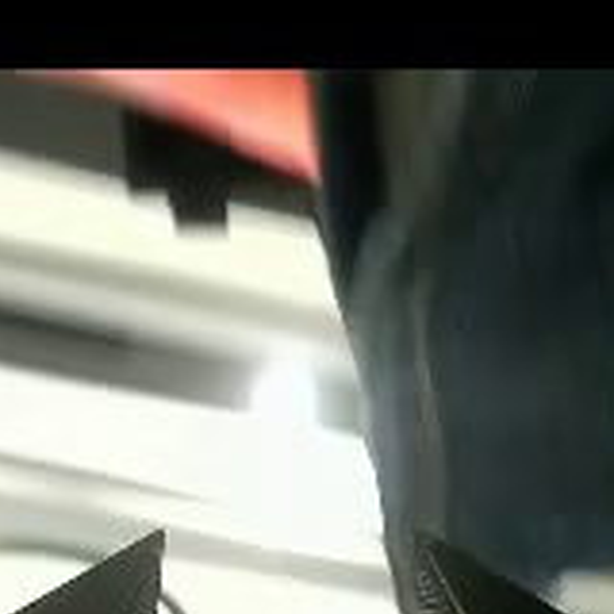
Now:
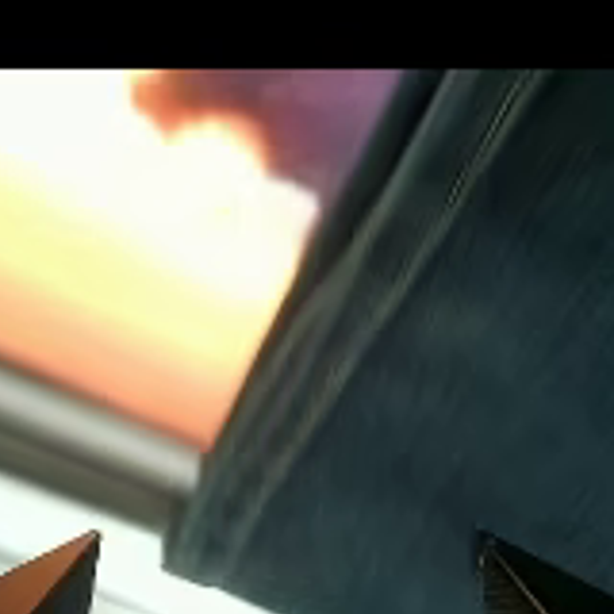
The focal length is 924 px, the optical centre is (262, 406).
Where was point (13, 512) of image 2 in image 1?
out of view
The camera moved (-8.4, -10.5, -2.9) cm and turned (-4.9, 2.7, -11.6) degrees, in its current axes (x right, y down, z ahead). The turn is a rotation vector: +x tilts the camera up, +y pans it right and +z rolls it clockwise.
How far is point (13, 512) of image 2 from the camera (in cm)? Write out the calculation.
Same point in image 1: out of view, so can't triangulate
Estimated depth ≈ 28.9 cm
